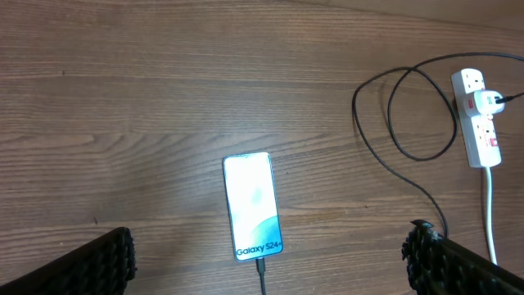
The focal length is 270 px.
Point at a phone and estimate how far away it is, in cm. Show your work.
Position in the image: (248, 173)
Edge pixels: (245, 154), (259, 257)
Size in pixels = sqrt((259 - 245)^2 + (257 - 154)^2) = 104 px
Physical size ≈ 15.6 cm
Distance from the camera = focal length * physical size / size in pixels = 270 * 15.6 / 104 = 40.5 cm
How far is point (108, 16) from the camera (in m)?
0.410
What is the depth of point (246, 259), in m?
0.396
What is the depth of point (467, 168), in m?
0.543
